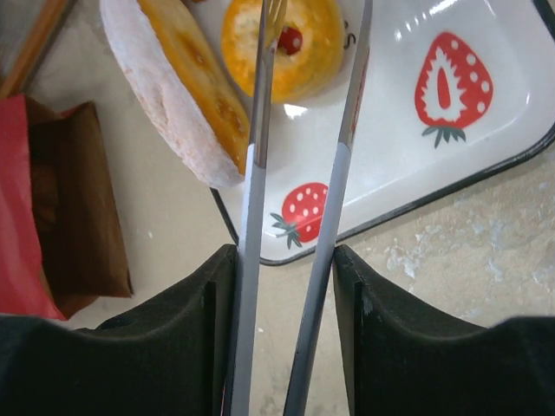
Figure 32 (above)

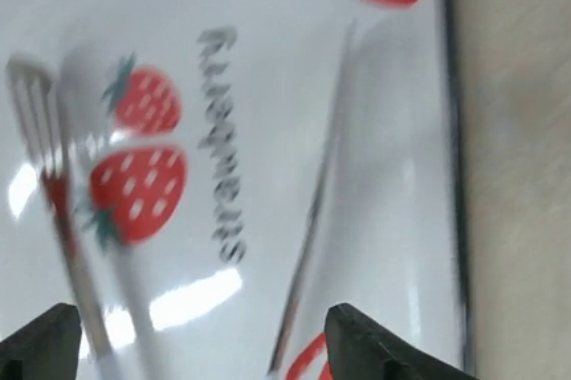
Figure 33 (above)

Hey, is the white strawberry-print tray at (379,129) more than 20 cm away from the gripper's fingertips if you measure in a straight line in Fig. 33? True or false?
False.
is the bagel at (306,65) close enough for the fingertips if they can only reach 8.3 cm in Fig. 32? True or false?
False.
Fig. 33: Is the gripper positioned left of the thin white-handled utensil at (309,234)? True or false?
True.
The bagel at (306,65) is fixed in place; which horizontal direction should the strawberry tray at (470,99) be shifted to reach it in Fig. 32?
Left.
